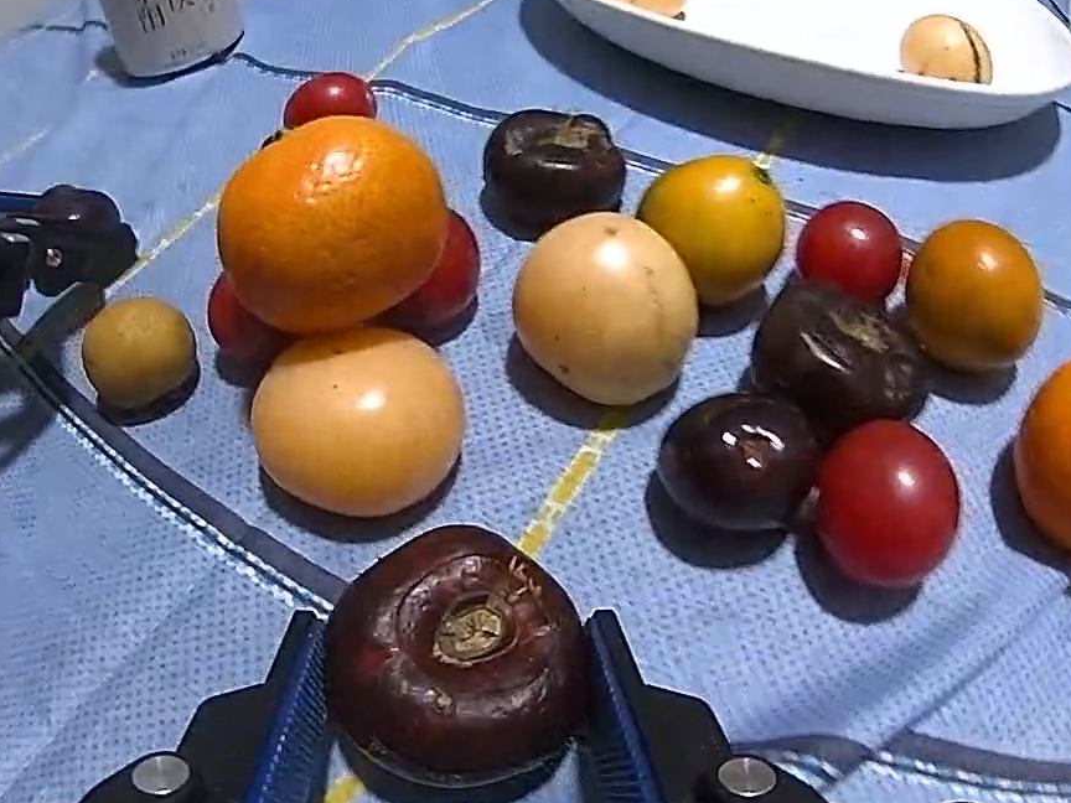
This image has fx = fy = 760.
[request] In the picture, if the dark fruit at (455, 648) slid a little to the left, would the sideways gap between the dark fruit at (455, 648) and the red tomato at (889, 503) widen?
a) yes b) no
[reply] a
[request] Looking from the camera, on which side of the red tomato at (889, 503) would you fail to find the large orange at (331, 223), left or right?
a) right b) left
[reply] a
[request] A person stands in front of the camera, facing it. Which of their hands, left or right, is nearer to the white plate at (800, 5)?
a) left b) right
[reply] a
